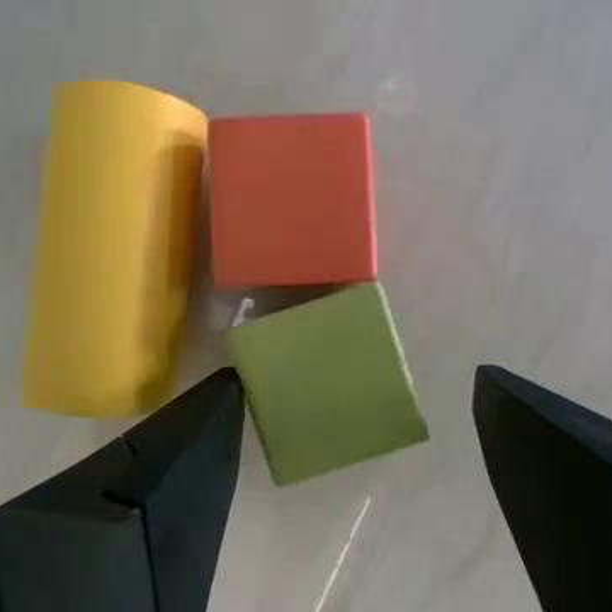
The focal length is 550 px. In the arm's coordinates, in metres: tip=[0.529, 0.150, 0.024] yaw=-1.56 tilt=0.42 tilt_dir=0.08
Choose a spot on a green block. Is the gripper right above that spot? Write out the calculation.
Green block: pixel (327, 381)
Where the gripper would land: (373, 395)
Gap right in the image ≈ -0.008 m
Gap up in the image ≈ 0.004 m
Image right, in the arm's axes = (cos(yaw), sin(yaw)) = (cos(-1.56), sin(-1.56)) = (0.011, -1.000)
Image up, in the arm's axes = (-sin(yaw), cos(yaw)) = (1.000, 0.011)
Move = gap right * image right + gap up * image up = -0.008 * (0.011, -1.000) + 0.004 * (1.000, 0.011) = (0.004, 0.008) m
Target = tip + move = (0.529, 0.150) + (0.004, 0.008) = (0.533, 0.158) m
Length of the move = sqrt(0.004^2 + 0.008^2) = 0.009 m
Lined up (within 0.02 m)? 0.009 < 0.02, so yes
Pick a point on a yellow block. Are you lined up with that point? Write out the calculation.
Yellow block: pixel (111, 249)
Where the gripper would land: (373, 395)
Gap right in the image ≈ -0.047 m
Gap up in the image ≈ 0.027 m
Image right, in the arm's axes = (cos(yaw), sin(yaw)) = (cos(-1.56), sin(-1.56)) = (0.011, -1.000)
Image up, in the arm's axes = (-sin(yaw), cos(yaw)) = (1.000, 0.011)
Move = gap right * image right + gap up * image up = -0.047 * (0.011, -1.000) + 0.027 * (1.000, 0.011) = (0.026, 0.047) m
Target = tip + move = (0.529, 0.150) + (0.026, 0.047) = (0.555, 0.197) m
Length of the move = sqrt(0.026^2 + 0.047^2) = 0.054 m
Lined up (within 0.02 m)? 0.054 >= 0.02, so no
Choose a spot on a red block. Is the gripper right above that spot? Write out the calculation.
Red block: pixel (289, 196)
Where the gripper would land: (373, 395)
Gap right in the image ≈ -0.015 m
Gap up in the image ≈ 0.035 m
Image right, in the arm's axes = (cos(yaw), sin(yaw)) = (cos(-1.56), sin(-1.56)) = (0.011, -1.000)
Image up, in the arm's axes = (-sin(yaw), cos(yaw)) = (1.000, 0.011)
Move = gap right * image right + gap up * image up = -0.015 * (0.011, -1.000) + 0.035 * (1.000, 0.011) = (0.035, 0.015) m
Target = tip + move = (0.529, 0.150) + (0.035, 0.015) = (0.564, 0.165) m
Length of the move = sqrt(0.035^2 + 0.015^2) = 0.038 m
Lined up (within 0.02 m)? 0.038 >= 0.02, so no
